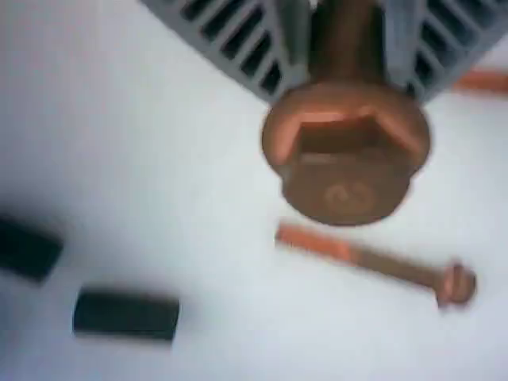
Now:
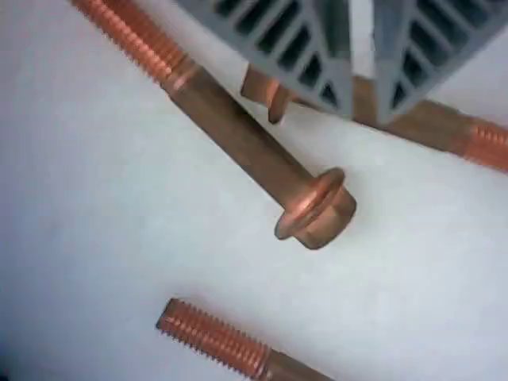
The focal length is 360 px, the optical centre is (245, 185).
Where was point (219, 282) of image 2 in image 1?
[216, 286]
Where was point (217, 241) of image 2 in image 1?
[209, 260]
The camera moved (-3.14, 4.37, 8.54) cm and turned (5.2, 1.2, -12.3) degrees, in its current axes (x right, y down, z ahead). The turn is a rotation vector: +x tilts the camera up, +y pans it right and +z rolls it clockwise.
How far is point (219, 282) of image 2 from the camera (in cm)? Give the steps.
In image 1: (216, 286)
Lens distortion: small
With the camera's turn undone = (216, 286) rotated by (-5.2, -1.2, 12.3) degrees = (182, 313)
Disparity in x = 182 - 219 = -37 px
Pixels from centre = 182 - 245 = -63 px
Depth = (focal length * move right - pixels from centre * move ahead) / disparity = (360 * (-3.14) - (-63) * 8.54) / (-37) = (-1130.4 - (-538.02)) / (-37) = -592.38 / (-37) = 16.0 cm
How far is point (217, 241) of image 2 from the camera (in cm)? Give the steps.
In image 1: (209, 260)
Lens distortion: small
With the camera's turn undone = (209, 260) rotated by (-5.2, -1.2, 12.3) degrees = (181, 284)
Disparity in y = 284 - 241 = 43 px
Pixels from centre = 284 - 185 = 99 px
Depth = (focal length * move down - pixels from centre * move ahead) / disparity = (360 * 4.37 - 99 * 8.54) / 43 = (1573.2 - 845.46) / 43 = 727.74 / 43 = 16.9 cm
